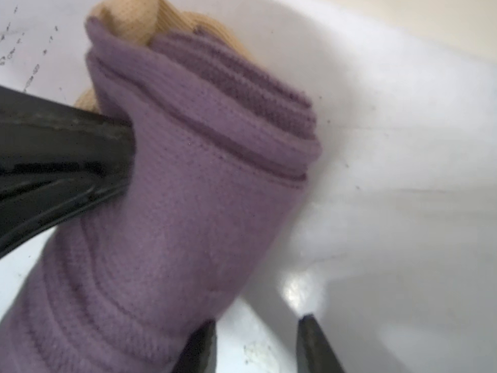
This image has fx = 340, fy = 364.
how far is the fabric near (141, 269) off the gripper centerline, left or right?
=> 25 mm to the left
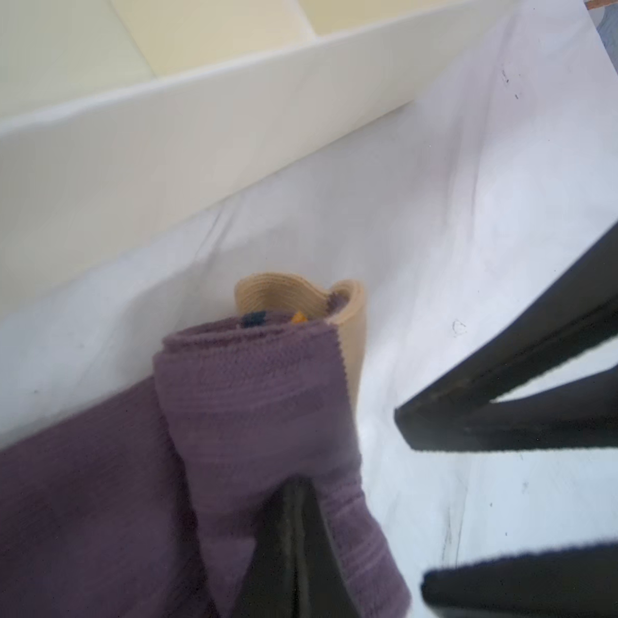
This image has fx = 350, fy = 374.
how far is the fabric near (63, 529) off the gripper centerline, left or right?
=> 55 mm to the left
